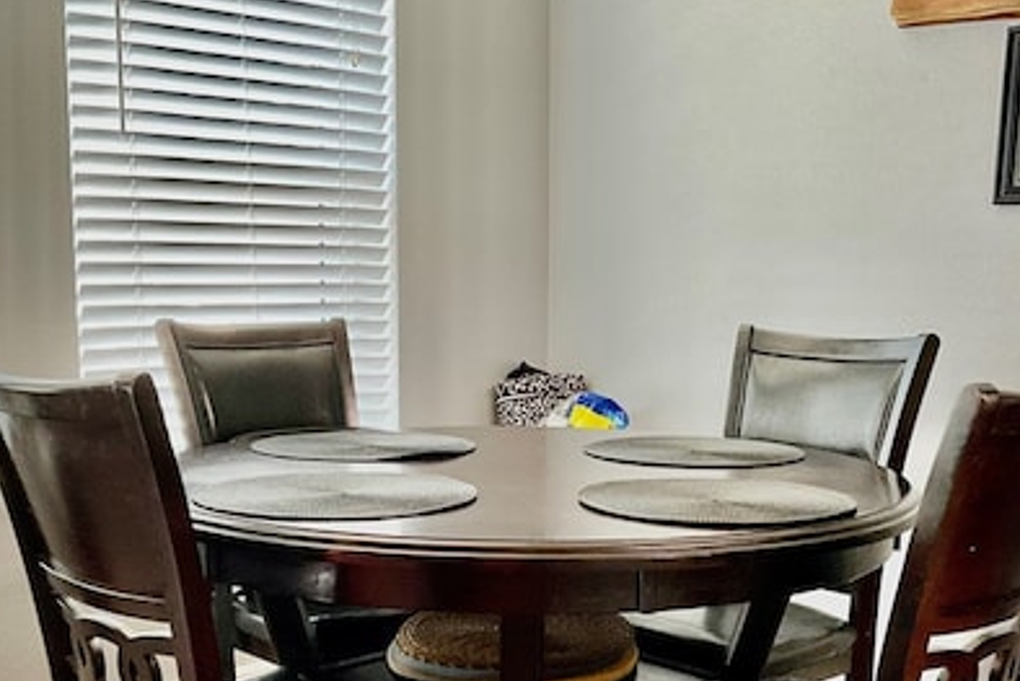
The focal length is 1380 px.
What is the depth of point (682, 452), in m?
2.367
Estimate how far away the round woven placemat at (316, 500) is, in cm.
189.2
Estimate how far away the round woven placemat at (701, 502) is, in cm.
187.7
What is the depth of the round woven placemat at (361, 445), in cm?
238.7
